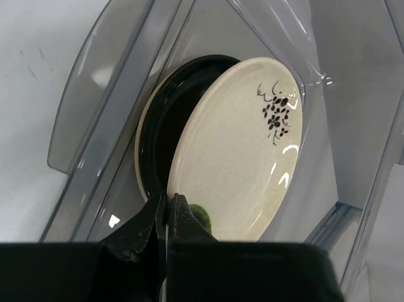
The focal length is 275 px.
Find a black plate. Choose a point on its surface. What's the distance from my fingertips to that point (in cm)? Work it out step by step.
Where the fingertips would meet: pixel (169, 198), depth ≈ 14.9 cm
Black plate: pixel (170, 116), depth ≈ 20.1 cm
Forward = object depth − fingertip depth = 20.1 − 14.9 = 5.2 cm
Right of the fingertips ≈ -0.1 cm
Down from the fingertips ≈ -5.4 cm
Total distance = √(forward² + right² + down²) = √(5.2² + (-0.1)² + (-5.4)²) = 7.5 cm
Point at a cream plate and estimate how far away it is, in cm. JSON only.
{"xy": [243, 151], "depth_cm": 20.8}
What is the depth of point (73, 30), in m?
0.175
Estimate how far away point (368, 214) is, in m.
0.289
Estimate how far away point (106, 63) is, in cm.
19.1
